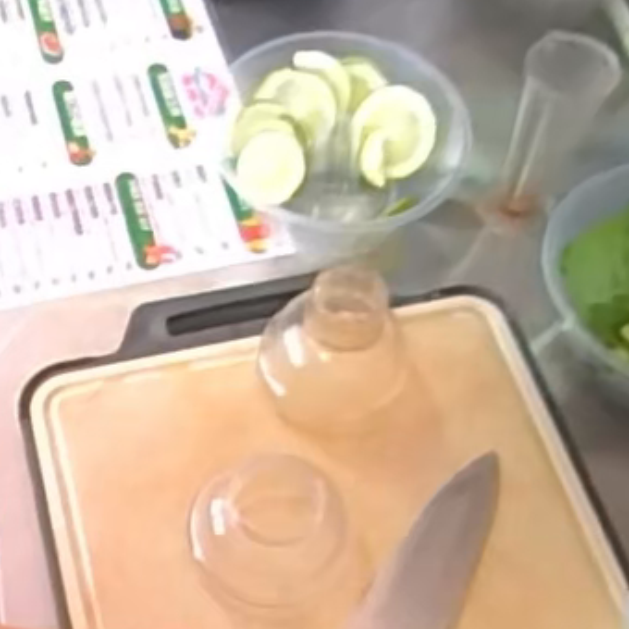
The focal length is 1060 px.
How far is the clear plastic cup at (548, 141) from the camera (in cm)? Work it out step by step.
Edges: (592, 37), (483, 219)
Actual size ≈ 13.2 cm
Size in the image = √((592 − 483)² + (219 − 37)²) = 212 px
Depth = focal length × actual size ÷ size in the image = 1060 × 13.2 ÷ 212 = 66.0 cm
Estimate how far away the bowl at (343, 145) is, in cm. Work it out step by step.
Edges: (217, 145), (471, 145)
Actual size ≈ 16.4 cm
Size in the image = 471 − 217 = 254 px
Depth = focal length × actual size ÷ size in the image = 1060 × 16.4 ÷ 254 = 68.4 cm
